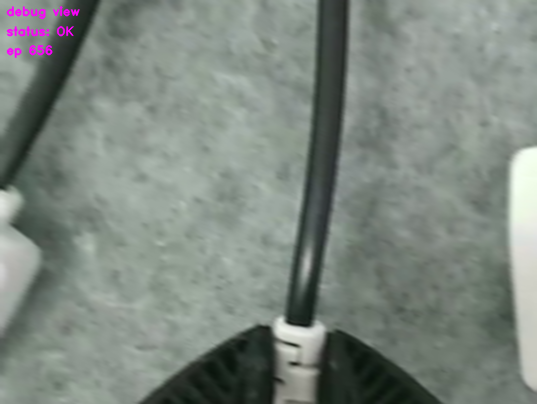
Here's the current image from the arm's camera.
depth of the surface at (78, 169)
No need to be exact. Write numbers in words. Fourteen centimetres
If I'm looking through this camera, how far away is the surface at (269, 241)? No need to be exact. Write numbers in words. Fourteen centimetres
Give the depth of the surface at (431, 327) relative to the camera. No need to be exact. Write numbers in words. Fourteen centimetres
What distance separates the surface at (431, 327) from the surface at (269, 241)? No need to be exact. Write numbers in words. Four centimetres
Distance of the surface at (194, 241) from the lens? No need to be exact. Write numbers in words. Fourteen centimetres
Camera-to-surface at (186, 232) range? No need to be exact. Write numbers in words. Fourteen centimetres
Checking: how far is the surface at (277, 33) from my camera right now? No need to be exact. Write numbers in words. Thirteen centimetres
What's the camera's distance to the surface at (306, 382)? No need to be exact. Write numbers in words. Thirteen centimetres
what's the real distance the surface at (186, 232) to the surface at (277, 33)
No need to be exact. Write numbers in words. Five centimetres
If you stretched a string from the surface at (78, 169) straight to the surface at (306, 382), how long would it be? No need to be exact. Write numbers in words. Seven centimetres
